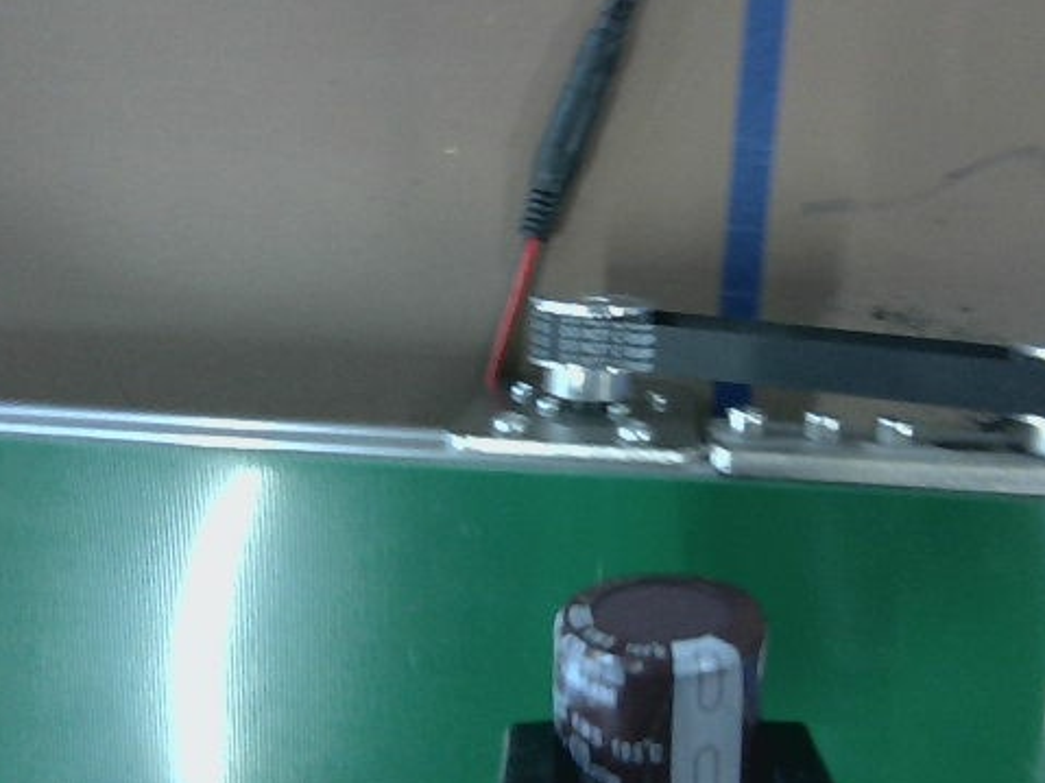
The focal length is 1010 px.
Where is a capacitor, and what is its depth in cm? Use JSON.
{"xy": [659, 653], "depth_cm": 13.2}
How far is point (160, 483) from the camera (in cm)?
19.9
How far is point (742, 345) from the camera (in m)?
0.199
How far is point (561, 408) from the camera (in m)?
0.216
